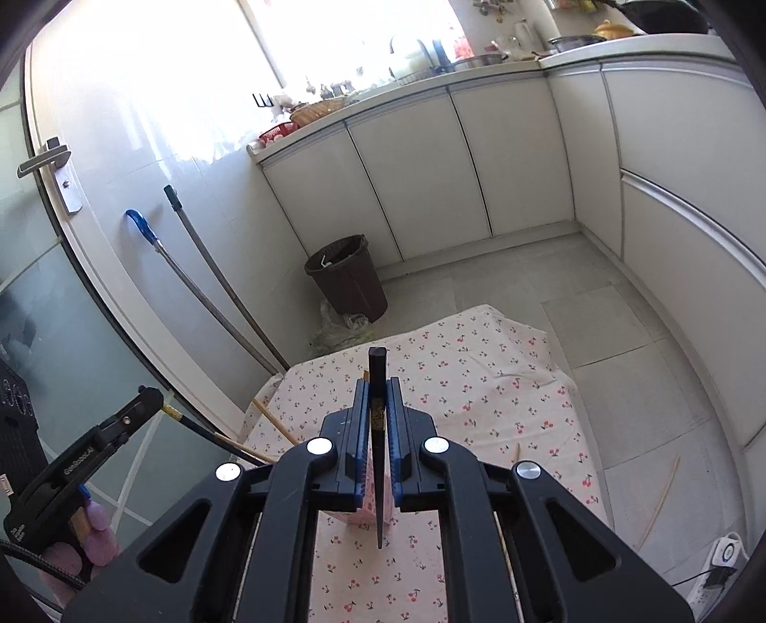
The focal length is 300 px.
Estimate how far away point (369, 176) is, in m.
1.061
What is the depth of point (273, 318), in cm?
99.4
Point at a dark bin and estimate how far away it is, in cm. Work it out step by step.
Location: (349, 282)
Edges: (322, 291), (376, 273)
Size in the image = sqrt((376 - 322)^2 + (291 - 273)^2) = 57 px
True size ≈ 21.5 cm
Depth = focal length * true size / size in the image = 300 * 21.5 / 57 = 113.2 cm
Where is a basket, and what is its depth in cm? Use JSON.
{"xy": [315, 111], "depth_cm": 99.0}
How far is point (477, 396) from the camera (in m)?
0.427
